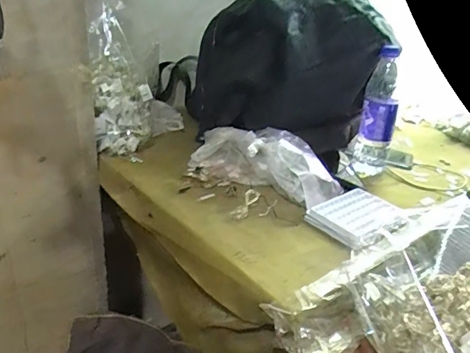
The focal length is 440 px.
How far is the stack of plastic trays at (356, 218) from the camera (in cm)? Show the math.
Opposite edges: (304, 215), (407, 221)
Real size: about 15.4 cm
Apparent size = sqrt((407 - 304)^2 + (221 - 215)^2) = 103 px
Distance = focal length * real size / apparent size = 440 * 15.4 / 103 = 65.8 cm
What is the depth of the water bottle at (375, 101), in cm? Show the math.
Opposite edges: (395, 45), (361, 172)
Real size: about 24.7 cm
Apparent size = sqrt((395 - 361)^2 + (172 - 45)^2) = 131 px
Distance = focal length * real size / apparent size = 440 * 24.7 / 131 = 83.0 cm
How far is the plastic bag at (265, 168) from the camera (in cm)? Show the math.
Opposite edges: (196, 150), (342, 191)
Real size: about 24.7 cm
Apparent size = sqrt((342 - 196)^2 + (191 - 150)^2) = 152 px
Distance = focal length * real size / apparent size = 440 * 24.7 / 152 = 71.5 cm
